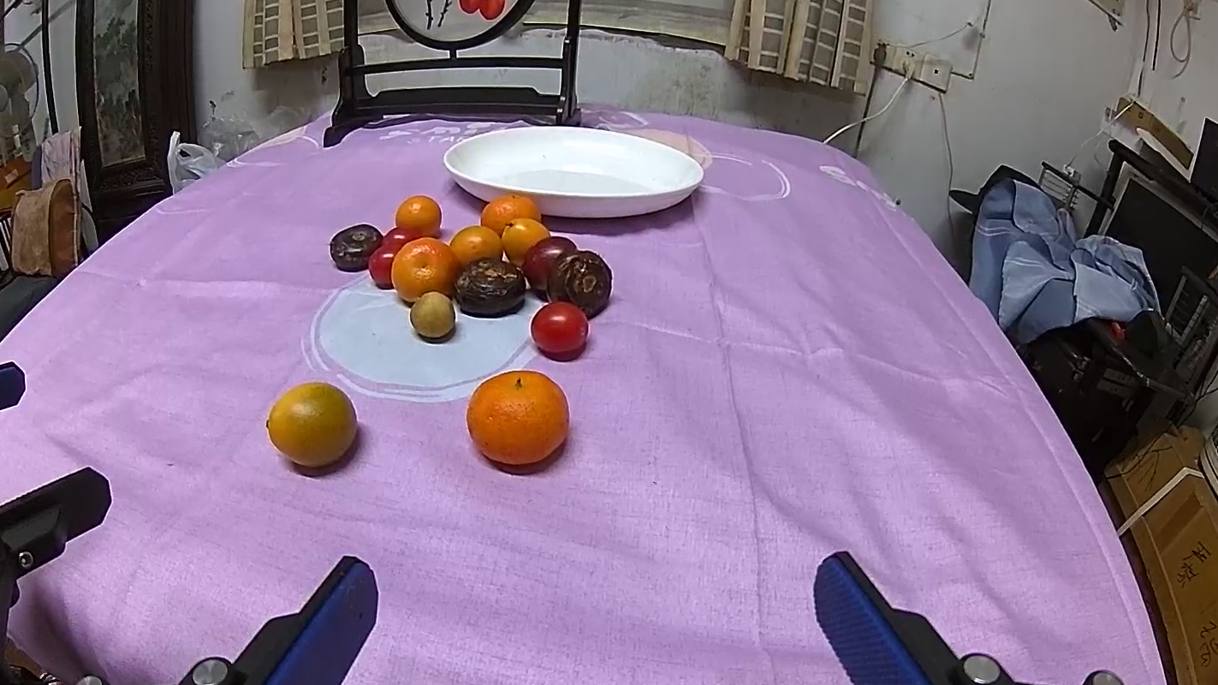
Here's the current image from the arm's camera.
Input: open gripper how much for the cherry tomato at x=560, y=327? Tell me briefly.
Output: Edge to edge, the cherry tomato at x=560, y=327 spans 3.1 cm.
Input: The cherry tomato at x=560, y=327 or the white oval plate: which one is nearer the camera? Answer in a sentence.
Output: Of the white oval plate and the cherry tomato at x=560, y=327, the one nearer the lens is the cherry tomato.
Input: Measure the width of the small orange at x=517, y=412 from the image. Answer in a sentence.
Output: To grasp the small orange at x=517, y=412, the gripper must open about 4.3 cm.
Input: Not the length, the width: how wide is the dark wrinkled fruit at x=488, y=288? Answer in a sentence.
Output: Measured across, the dark wrinkled fruit at x=488, y=288 comes to 4.4 cm.
Input: Which is further into the scene, the small orange at x=517, y=412 or the dark wrinkled fruit at x=488, y=288? Answer in a sentence.
Output: Depth comparison of the small orange at x=517, y=412 and the dark wrinkled fruit at x=488, y=288: the farther is the dark wrinkled fruit.
